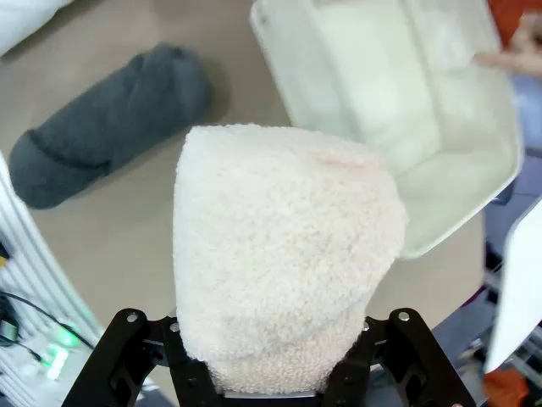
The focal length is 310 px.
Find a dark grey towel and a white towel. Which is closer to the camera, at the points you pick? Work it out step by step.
Dark grey towel: at (147, 101), depth: about 21.9 cm
White towel: at (290, 216), depth: about 7.8 cm
Depths: 7.8 < 21.9
Closer to the camera: white towel
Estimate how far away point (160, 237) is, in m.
0.320
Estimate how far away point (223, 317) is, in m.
0.083
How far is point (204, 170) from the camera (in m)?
0.082
